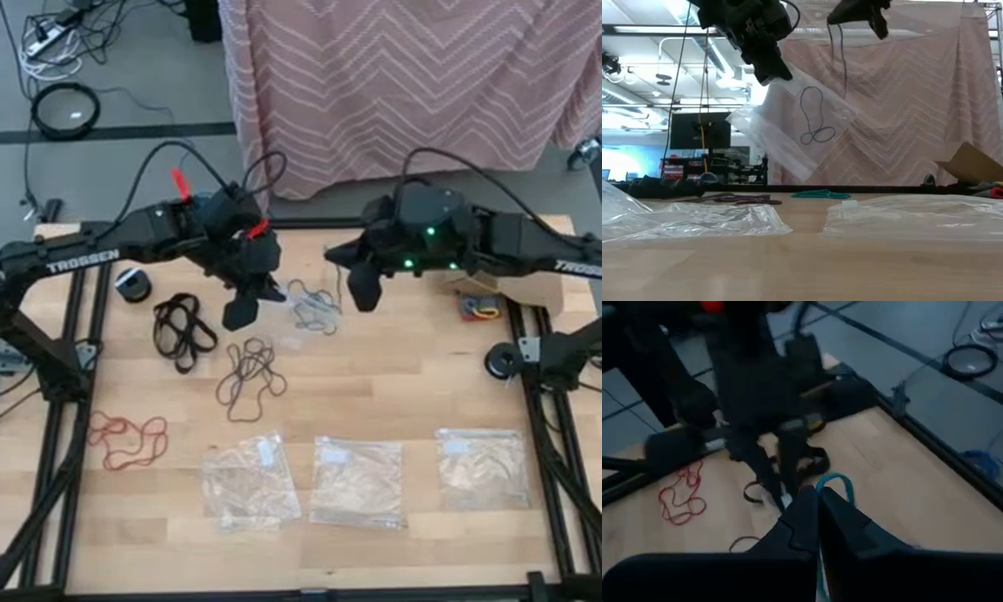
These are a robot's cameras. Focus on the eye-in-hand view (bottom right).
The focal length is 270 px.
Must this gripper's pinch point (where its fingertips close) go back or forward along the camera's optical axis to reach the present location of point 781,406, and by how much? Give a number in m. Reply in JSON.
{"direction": "forward", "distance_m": 0.067}

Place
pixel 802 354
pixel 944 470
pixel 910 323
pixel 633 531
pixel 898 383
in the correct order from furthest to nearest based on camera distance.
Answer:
pixel 910 323, pixel 898 383, pixel 633 531, pixel 944 470, pixel 802 354

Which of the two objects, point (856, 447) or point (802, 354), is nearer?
point (802, 354)

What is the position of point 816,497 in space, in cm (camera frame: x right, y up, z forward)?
(0.5, -1.6, 9.2)

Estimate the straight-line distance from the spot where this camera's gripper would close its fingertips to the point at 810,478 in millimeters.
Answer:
409

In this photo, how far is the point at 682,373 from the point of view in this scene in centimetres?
49.8

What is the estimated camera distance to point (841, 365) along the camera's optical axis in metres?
0.72

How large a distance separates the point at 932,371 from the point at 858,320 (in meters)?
1.08

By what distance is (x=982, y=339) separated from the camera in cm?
187.6

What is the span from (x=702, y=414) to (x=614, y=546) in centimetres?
31.6

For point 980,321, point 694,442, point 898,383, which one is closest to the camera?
point 694,442

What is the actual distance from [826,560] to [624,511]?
63.5 cm

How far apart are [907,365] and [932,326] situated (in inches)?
21.16

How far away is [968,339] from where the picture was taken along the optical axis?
1917 mm

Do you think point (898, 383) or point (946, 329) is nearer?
point (898, 383)

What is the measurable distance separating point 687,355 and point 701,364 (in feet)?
1.30

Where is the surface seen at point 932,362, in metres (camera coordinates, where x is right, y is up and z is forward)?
(0.865, 0.594, 1.849)

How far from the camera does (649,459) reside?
0.646 ft

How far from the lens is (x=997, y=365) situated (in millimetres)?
1675

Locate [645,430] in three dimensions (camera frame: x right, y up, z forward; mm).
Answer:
(-1236, 168, 2061)

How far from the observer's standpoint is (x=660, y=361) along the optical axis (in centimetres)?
46.0

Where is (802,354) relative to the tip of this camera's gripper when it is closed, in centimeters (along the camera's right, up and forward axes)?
(-0.5, 7.8, 5.8)

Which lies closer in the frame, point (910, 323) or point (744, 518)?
point (744, 518)

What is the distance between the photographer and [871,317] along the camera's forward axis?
2.52 m

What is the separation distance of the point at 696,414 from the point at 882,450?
14.69 inches

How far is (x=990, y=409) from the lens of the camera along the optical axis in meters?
1.47

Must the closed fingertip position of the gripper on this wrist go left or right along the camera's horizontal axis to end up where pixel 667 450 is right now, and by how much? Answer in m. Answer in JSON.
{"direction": "left", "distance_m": 0.107}
